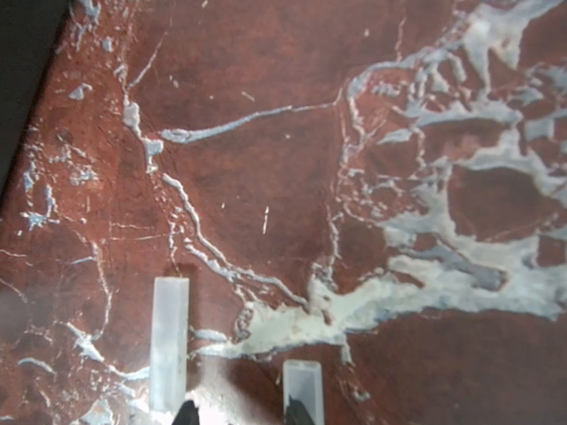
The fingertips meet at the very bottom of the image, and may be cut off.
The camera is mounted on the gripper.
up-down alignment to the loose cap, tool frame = up 1 centimeter
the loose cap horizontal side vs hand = left
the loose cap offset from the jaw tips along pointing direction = 2 centimeters
